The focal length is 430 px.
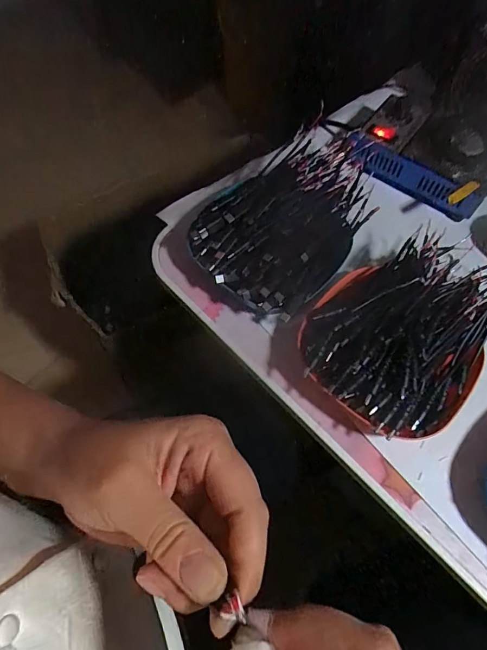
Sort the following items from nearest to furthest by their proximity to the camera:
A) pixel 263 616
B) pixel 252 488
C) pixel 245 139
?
1. pixel 263 616
2. pixel 252 488
3. pixel 245 139

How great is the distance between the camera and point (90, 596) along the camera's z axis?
220 mm

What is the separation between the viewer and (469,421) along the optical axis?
36.0 cm

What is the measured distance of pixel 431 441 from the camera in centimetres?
34.9

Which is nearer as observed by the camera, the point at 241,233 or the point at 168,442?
the point at 168,442

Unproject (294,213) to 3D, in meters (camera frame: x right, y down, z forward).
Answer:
(0.047, -0.102, 0.397)

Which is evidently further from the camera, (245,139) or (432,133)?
(245,139)

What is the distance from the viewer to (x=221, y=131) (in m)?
0.75

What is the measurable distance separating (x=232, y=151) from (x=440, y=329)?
0.59 meters

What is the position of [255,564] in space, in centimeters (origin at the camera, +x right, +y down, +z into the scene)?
(0.5, 9.4, 16.9)

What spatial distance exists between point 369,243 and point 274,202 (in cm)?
11.7

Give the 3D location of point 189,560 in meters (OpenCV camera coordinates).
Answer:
(-0.021, 0.093, 0.170)

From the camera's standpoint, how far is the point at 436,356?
0.34m

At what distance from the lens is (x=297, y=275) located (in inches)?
14.98

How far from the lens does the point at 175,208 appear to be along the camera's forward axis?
1.513 ft

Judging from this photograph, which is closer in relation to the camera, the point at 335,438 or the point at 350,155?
the point at 335,438

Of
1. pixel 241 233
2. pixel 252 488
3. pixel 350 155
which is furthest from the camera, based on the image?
pixel 350 155

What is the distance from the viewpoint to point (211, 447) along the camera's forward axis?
19.5cm

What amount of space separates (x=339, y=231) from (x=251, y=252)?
9.3 cm

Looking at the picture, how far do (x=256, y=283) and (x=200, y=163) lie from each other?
0.49 m

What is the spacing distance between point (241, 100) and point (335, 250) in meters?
0.42

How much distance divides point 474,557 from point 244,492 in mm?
235

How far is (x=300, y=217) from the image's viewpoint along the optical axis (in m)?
0.40
